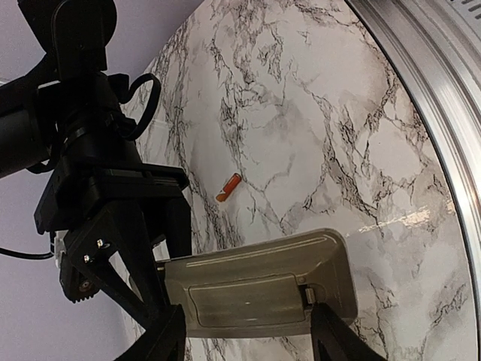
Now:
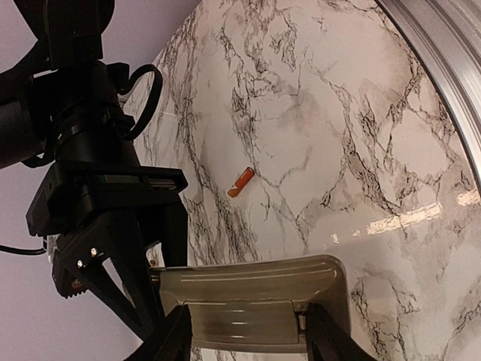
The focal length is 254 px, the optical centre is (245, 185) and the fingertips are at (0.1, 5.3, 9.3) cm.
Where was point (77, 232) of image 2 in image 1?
[84, 226]
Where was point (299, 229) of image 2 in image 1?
[283, 230]
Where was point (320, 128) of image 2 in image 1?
[303, 136]
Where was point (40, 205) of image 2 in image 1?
[48, 200]
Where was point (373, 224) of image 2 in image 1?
[351, 225]
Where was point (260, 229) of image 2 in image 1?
[247, 231]
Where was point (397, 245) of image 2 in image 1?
[374, 244]
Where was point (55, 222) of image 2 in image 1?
[62, 216]
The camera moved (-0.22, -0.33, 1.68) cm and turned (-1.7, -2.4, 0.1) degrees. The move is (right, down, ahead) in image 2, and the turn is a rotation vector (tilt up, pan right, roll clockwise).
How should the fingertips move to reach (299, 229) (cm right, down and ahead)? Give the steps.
In image 1: (283, 230)
Lens distortion: small
Without the rotation = (283, 230) rotated by (1.7, 2.4, -0.1) degrees = (294, 222)
Parallax in y = 222 - 229 = -7 px, too small to triangulate
Depth ≈ 24.0 cm
Right of the camera ≈ 5.3 cm
Down from the camera ≈ 4.2 cm
Offset = (right, down, depth) - fingertips = (5.3, 4.2, 24.0) - (0.1, 5.3, 9.3) = (5.2, -1.1, 14.7) cm
Between the fingers? no
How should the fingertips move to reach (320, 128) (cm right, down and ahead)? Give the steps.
In image 1: (303, 136)
Lens distortion: small
Without the rotation = (303, 136) rotated by (1.7, 2.4, -0.1) degrees = (315, 127)
Parallax in x = 315 - 320 = -5 px, too small to triangulate
Depth ≈ 23.2 cm
Right of the camera ≈ 7.2 cm
Down from the camera ≈ -5.5 cm
Offset = (right, down, depth) - fingertips = (7.2, -5.5, 23.2) - (0.1, 5.3, 9.3) = (7.1, -10.8, 13.9) cm
Between the fingers? no
